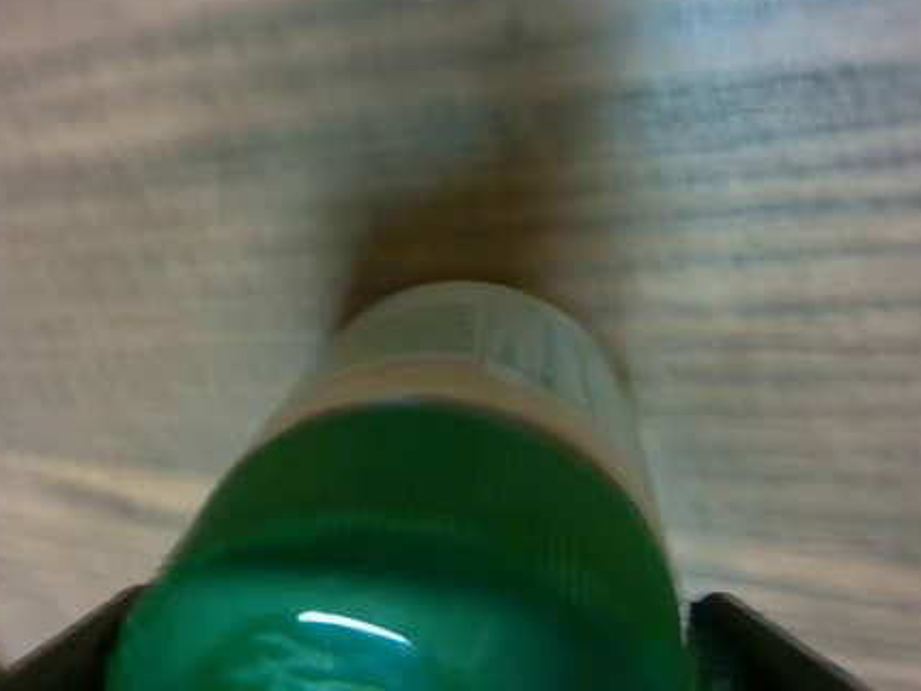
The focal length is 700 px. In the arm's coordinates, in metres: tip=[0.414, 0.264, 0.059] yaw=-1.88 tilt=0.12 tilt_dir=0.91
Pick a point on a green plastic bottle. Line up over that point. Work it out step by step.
Green plastic bottle: pixel (407, 608)
Spot straight below the gripper: (481, 425)
Gap right in the image ≈ 0.001 m
Gap up in the image ≈ 0.028 m, ignoring height (the point only appears below the landing spot because of the viewpoint)
Image right, in the arm's axes = (cos(yaw), sin(yaw)) = (cos(-1.88), sin(-1.88)) = (-0.304, -0.953)
Image up, in the arm's axes = (-sin(yaw), cos(yaw)) = (0.953, -0.304)
Move = gap right × image right + gap up × image up = 0.001 × (-0.304, -0.953) + 0.028 × (0.953, -0.304) = (0.026, -0.009) m
Goal = tip + move = (0.414, 0.264) + (0.026, -0.009) = (0.440, 0.255) m
Length of the move = √(0.026² + (-0.009)²) = 0.028 m
Already lined up (within 0.02 m)? 0.028 ≥ 0.02, so no
